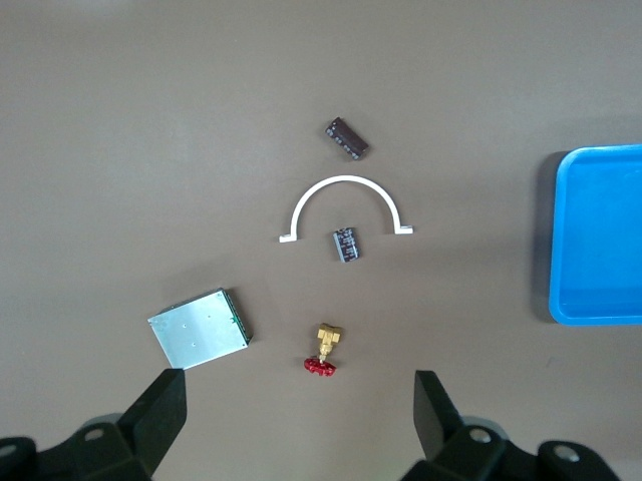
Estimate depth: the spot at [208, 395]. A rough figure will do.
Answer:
664 mm
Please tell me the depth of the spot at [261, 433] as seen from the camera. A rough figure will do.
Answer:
673 mm
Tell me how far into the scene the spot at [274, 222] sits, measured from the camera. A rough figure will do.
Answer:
604 mm
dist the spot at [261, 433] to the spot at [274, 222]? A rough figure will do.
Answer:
370 mm
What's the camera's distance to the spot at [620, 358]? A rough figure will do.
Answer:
620 mm
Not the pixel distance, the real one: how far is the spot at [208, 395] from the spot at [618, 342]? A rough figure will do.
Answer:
678 mm
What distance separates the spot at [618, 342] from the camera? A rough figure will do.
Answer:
615 mm
